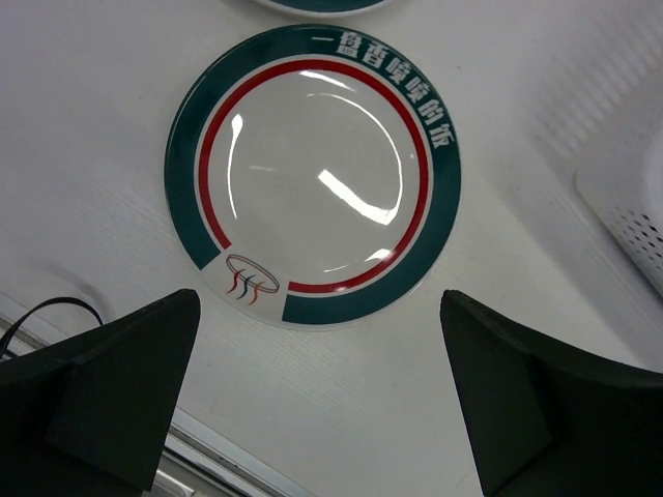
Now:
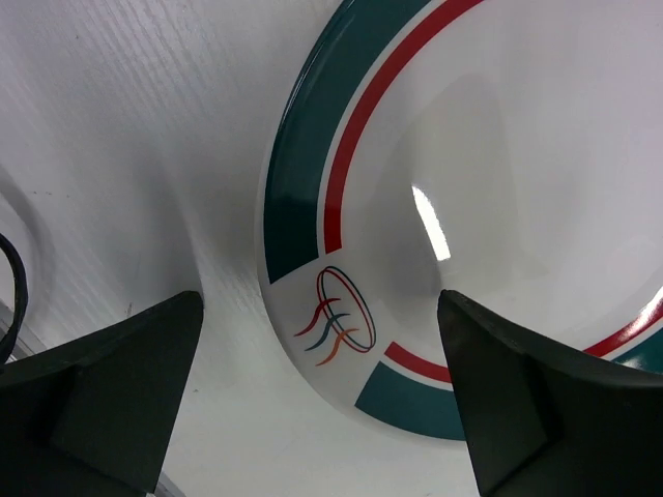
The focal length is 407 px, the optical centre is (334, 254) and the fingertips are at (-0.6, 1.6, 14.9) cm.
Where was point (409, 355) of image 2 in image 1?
[303, 286]
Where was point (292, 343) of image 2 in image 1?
[227, 297]
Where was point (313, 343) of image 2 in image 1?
[240, 294]
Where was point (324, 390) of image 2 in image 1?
[258, 316]
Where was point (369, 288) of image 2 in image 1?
[260, 259]
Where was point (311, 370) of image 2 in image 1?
[245, 308]
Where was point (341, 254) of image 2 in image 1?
[233, 247]
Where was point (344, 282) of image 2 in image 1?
[244, 260]
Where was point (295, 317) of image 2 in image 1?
[223, 283]
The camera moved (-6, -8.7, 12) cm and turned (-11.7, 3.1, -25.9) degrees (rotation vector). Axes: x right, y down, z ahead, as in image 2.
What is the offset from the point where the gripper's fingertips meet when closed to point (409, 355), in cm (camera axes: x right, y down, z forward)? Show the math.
Match in image 1: (303, 286)
Lens distortion: small
Corrected for the turn = (303, 286) rotated by (11.7, -3.1, 25.9) degrees = (289, 183)
Disparity in y = 183 − 355 = -172 px
Pixels from centre = 183 − 254 = -71 px
Depth = (focal length × move down − pixels from centre × move ahead) ÷ disparity = (407 × (-8.7) − (-71) × 12) ÷ (-172) = (-3540.9 − (-852)) ÷ (-172) = -2688.9 ÷ (-172) = 15.6 cm
Right of the camera = (x − centre x) × depth ÷ focal length = (409 − 334) × 15.6 ÷ 407 = 2.9 cm
Down from the camera = (y − centre y) × depth ÷ focal length = (355 − 254) × 15.6 ÷ 407 = 3.9 cm
From the fingertips = (right, down, depth) − fingertips = (2.9, 3.9, 15.6) − (-0.6, 1.6, 14.9) = (3.5, 2.3, 0.7) cm
Between the fingers? no
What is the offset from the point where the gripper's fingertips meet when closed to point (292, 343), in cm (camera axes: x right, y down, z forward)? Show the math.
Match in image 1: (227, 297)
Lens distortion: small
Corrected for the turn = (227, 297) rotated by (11.7, -3.1, 25.9) degrees = (213, 159)
Disparity in y = 159 − 343 = -184 px
Pixels from centre = 159 − 254 = -95 px
Depth = (focal length × move down − pixels from centre × move ahead) ÷ disparity = (407 × (-8.7) − (-95) × 12) ÷ (-184) = (-3540.9 − (-1140)) ÷ (-184) = -2400.9 ÷ (-184) = 13.0 cm
Right of the camera = (x − centre x) × depth ÷ focal length = (292 − 334) × 13.0 ÷ 407 = -1.3 cm
Down from the camera = (y − centre y) × depth ÷ focal length = (343 − 254) × 13.0 ÷ 407 = 2.8 cm
From the fingertips = (right, down, depth) − fingertips = (-1.3, 2.8, 13.0) − (-0.6, 1.6, 14.9) = (-0.7, 1.2, -1.9) cm
Between the fingers? yes
